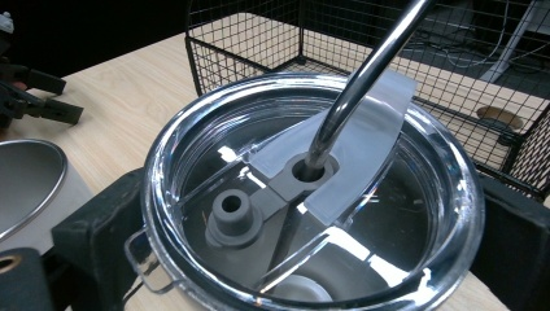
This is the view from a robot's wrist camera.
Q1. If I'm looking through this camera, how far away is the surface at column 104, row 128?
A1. approx. 13.8 inches

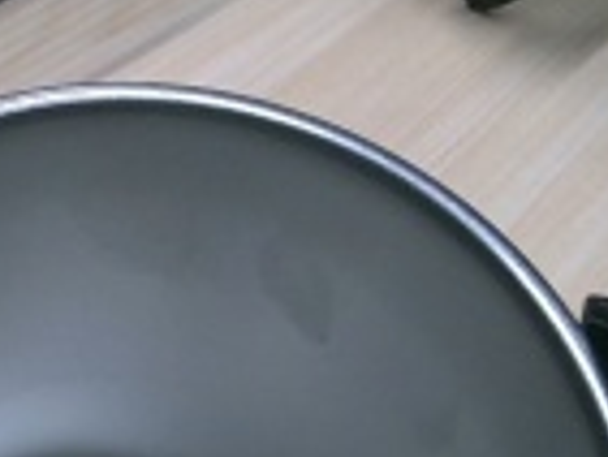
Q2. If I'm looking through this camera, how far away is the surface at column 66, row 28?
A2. approx. 11.8 inches

